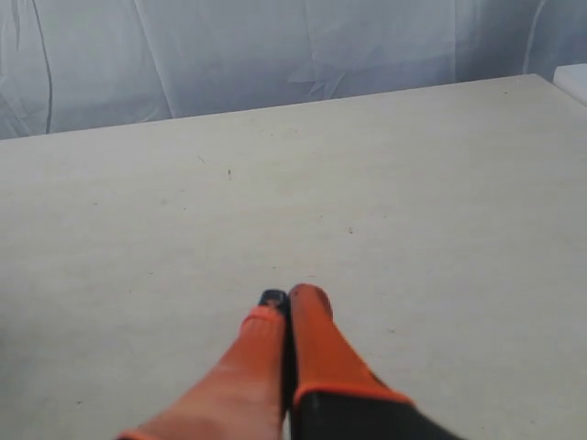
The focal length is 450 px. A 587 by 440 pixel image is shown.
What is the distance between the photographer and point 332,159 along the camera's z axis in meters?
0.521

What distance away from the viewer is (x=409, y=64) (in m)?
0.703

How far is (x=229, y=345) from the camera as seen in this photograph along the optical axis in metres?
0.327

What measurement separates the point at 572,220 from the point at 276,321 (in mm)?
379

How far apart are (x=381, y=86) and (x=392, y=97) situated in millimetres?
95

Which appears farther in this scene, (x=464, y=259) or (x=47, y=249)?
(x=47, y=249)

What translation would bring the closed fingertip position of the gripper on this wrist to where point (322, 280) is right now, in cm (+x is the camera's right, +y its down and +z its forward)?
(2.5, 3.3, 24.7)

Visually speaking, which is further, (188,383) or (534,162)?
(534,162)

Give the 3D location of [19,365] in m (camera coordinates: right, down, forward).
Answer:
(-0.202, 0.122, 0.338)

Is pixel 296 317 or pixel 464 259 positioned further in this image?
pixel 464 259

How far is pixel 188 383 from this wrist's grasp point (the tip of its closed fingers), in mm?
219

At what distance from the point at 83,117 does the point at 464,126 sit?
1.996ft

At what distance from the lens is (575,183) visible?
1.399 ft

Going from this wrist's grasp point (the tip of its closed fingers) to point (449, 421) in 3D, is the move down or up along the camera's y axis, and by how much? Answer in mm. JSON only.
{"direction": "down", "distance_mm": 96}

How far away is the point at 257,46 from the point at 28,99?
1.296ft

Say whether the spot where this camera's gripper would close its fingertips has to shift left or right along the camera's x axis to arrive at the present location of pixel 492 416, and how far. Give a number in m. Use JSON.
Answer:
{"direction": "right", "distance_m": 0.116}

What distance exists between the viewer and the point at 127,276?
0.403m

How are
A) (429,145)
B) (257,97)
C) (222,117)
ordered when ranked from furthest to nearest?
(257,97) → (222,117) → (429,145)

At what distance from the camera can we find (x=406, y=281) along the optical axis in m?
0.355

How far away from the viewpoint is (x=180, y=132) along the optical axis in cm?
63.7

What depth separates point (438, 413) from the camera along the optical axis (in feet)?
0.879

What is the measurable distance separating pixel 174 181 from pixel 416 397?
358 mm

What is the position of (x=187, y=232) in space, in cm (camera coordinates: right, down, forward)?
(-10.3, 3.1, 44.4)

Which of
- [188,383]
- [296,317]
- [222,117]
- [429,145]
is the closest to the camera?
[296,317]

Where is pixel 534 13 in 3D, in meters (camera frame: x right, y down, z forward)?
(0.348, -0.270, 0.656)

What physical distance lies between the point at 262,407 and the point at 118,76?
750 millimetres

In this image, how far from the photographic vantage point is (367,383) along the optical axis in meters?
0.074
